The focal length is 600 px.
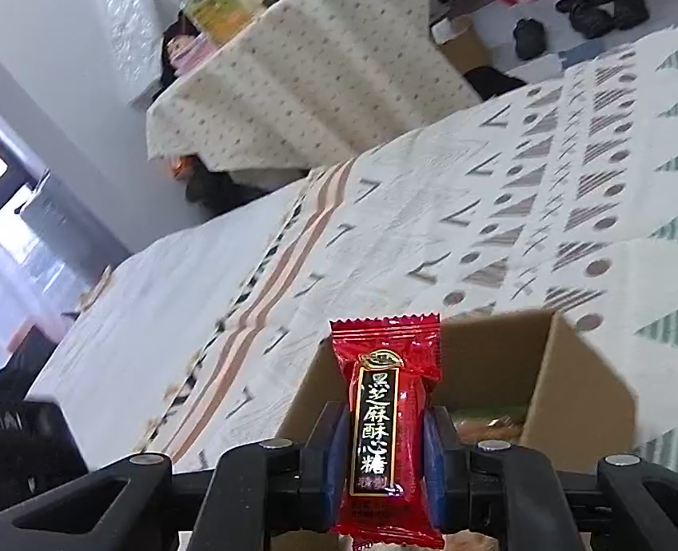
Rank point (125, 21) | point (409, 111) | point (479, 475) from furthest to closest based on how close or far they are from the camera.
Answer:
point (125, 21) → point (409, 111) → point (479, 475)

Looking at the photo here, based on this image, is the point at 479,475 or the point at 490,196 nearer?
the point at 479,475

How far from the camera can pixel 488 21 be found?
2362 mm

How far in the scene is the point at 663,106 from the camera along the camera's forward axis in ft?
1.454

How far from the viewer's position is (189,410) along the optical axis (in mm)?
622

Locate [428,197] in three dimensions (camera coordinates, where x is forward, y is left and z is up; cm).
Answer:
(61.9, -9.4, 8.2)

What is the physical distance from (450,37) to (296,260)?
156.8cm

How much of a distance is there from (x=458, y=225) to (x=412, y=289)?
0.085 metres

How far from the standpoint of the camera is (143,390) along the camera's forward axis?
29.48 inches

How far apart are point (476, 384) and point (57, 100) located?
5.430ft

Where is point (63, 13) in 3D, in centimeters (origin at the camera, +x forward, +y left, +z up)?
(155.3, 85.0, 78.5)

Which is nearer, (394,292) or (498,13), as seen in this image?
(394,292)

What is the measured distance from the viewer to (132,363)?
85.5cm

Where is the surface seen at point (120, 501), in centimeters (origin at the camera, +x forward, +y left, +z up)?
(7.7, 3.2, -3.2)

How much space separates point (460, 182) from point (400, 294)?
168 millimetres

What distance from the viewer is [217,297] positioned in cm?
80.4

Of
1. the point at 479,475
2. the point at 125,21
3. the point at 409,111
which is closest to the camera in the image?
the point at 479,475

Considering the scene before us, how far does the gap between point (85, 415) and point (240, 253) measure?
1.150 ft

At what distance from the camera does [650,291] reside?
31.7cm

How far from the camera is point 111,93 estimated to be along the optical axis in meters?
1.677

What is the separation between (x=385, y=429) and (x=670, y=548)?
0.076 metres

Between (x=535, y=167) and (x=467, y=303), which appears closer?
(x=467, y=303)

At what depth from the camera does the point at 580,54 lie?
5.267 ft
